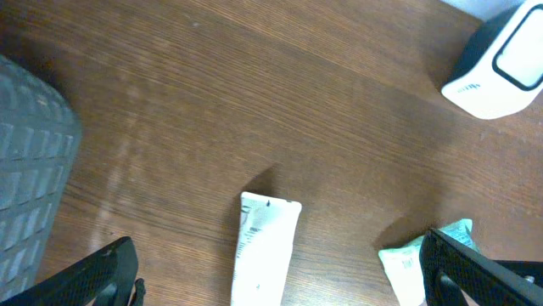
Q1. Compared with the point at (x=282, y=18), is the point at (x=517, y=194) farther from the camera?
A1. Yep

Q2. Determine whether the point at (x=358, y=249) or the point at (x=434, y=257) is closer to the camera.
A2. The point at (x=434, y=257)

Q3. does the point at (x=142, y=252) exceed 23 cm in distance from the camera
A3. Yep

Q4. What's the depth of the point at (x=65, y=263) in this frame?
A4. 30.8 cm

